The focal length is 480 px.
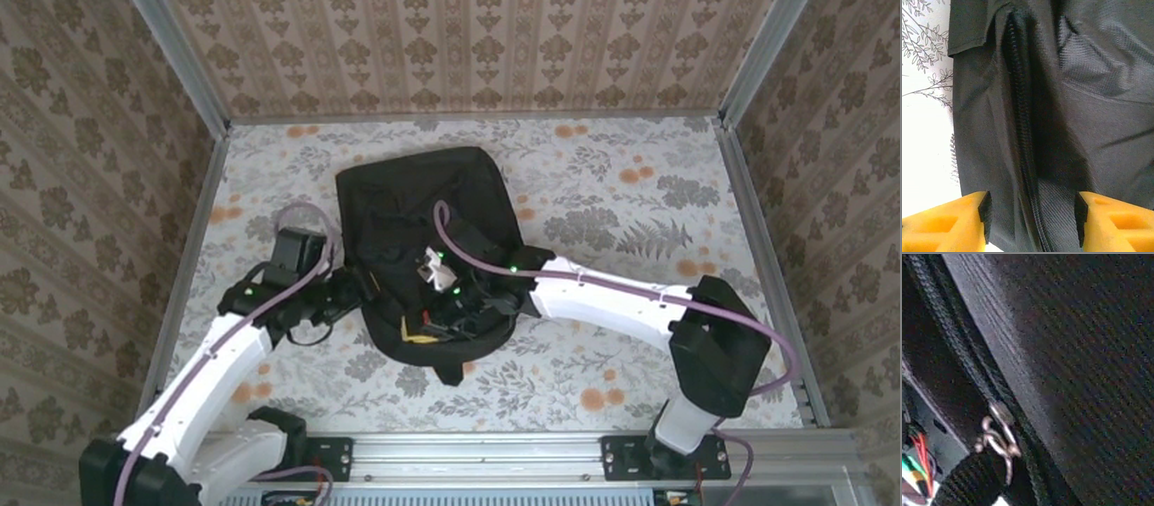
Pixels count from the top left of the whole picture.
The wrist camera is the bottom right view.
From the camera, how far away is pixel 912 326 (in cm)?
11.5

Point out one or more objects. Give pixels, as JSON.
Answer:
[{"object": "black webbing pull strap", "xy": [965, 488]}, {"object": "small metal ring", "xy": [998, 435]}]

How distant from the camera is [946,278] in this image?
110mm

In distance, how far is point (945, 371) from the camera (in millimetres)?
118

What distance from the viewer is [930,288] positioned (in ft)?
0.362

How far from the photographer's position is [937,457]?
35.1 centimetres

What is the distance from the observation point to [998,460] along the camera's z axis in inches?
4.34

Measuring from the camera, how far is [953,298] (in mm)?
111

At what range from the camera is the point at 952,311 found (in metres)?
0.111
